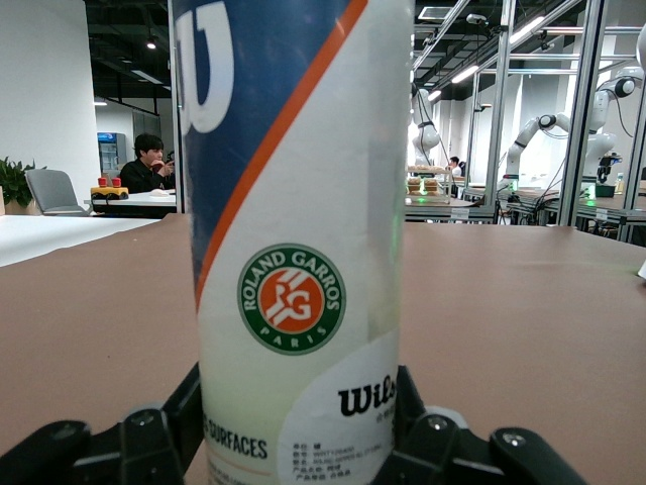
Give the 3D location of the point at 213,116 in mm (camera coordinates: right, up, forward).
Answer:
(-28, 32, 97)

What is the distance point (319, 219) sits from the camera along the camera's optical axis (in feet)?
0.32

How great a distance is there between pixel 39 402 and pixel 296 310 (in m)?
0.25

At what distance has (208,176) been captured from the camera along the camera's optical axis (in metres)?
0.10

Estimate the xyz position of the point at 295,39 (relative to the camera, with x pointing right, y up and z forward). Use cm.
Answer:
(-0.7, 4.7, 8.9)

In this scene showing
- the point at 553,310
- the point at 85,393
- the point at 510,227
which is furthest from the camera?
the point at 510,227

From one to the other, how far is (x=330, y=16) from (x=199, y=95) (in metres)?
0.04

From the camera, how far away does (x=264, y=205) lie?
0.319ft

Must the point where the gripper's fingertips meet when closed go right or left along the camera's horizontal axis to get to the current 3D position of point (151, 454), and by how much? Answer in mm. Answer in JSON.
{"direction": "left", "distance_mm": 32}

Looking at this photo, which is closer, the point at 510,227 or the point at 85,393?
the point at 85,393

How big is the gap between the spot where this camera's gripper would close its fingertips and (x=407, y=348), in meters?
0.21

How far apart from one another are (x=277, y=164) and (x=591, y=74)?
1.36 metres

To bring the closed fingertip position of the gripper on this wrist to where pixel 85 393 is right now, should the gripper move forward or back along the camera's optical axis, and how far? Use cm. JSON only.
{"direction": "forward", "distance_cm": 10.2}

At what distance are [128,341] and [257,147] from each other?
0.32m

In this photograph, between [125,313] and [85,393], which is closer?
[85,393]

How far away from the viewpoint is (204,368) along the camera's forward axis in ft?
0.39

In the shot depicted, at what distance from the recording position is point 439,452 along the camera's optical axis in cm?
9.9

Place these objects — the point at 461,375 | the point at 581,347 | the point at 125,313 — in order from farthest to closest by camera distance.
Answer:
the point at 125,313 > the point at 581,347 > the point at 461,375

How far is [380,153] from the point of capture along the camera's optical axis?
0.10 meters

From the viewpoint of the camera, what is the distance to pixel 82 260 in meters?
0.63

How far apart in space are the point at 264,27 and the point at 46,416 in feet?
0.89

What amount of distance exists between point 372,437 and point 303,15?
4.51 inches

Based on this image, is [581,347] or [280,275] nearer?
[280,275]

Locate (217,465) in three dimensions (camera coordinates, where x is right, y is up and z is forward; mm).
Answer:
(-33, -67, 119)

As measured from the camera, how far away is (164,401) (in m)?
0.26

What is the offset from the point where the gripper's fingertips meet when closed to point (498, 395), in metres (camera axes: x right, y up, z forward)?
(0.133, -0.044, 0.114)

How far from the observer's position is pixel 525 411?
260 mm
